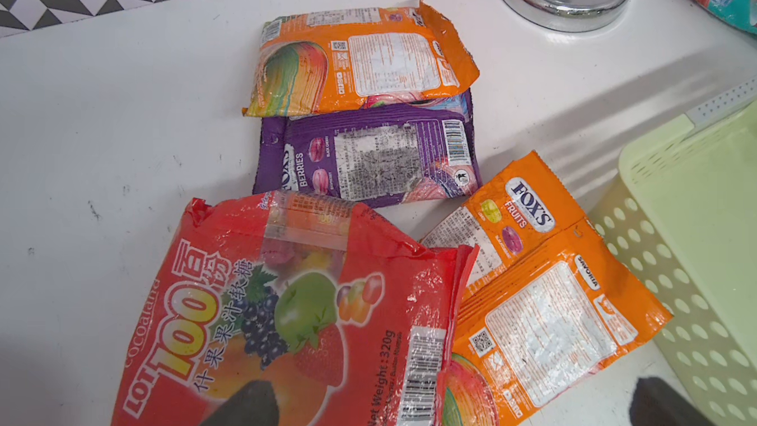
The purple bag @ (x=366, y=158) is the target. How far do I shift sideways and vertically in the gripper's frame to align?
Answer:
Move 1.9 inches left and 1.1 inches down.
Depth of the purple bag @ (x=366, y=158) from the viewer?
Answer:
It's about 10.9 inches away.
